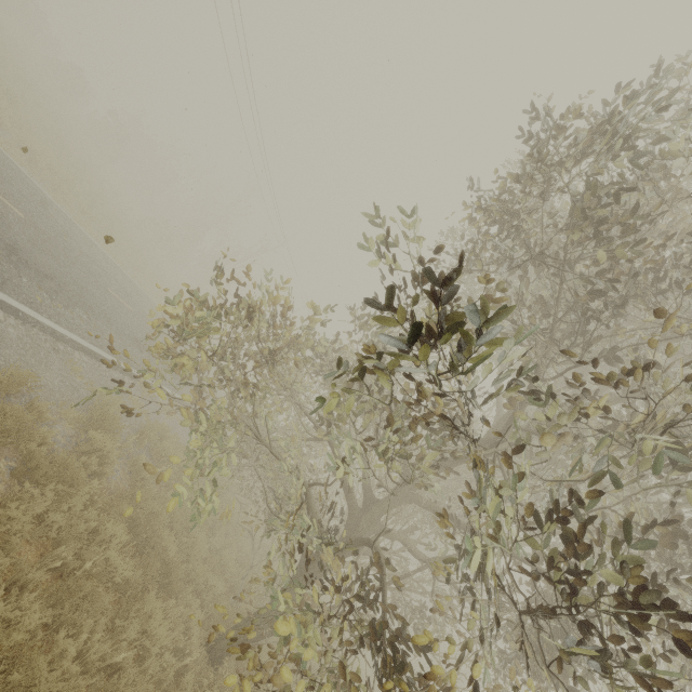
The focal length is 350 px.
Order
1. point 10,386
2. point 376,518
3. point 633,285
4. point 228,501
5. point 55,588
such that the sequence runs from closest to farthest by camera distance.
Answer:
point 633,285 < point 55,588 < point 10,386 < point 376,518 < point 228,501

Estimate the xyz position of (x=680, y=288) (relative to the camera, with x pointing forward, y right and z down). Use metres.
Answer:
(4.08, 3.95, -0.68)

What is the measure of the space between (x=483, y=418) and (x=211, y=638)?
3899mm

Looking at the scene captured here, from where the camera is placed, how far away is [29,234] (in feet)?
28.6

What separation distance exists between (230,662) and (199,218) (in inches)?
1338

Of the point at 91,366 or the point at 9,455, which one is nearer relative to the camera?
the point at 9,455

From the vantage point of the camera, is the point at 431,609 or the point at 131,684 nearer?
the point at 431,609

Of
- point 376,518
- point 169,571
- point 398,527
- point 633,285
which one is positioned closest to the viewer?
point 633,285

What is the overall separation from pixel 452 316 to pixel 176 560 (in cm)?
732

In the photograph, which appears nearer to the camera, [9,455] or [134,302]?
[9,455]

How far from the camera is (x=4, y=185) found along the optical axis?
8.91 meters

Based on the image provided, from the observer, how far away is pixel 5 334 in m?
6.26

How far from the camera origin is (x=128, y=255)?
64.9ft

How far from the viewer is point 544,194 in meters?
4.46

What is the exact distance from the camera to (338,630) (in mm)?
3789

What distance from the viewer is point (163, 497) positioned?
26.8 ft

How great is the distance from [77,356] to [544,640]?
11007mm

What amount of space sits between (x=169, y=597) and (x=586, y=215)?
9.36 m

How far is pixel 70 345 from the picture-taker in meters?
8.09

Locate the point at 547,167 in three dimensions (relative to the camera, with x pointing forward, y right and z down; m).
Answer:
(4.42, 2.58, -2.29)
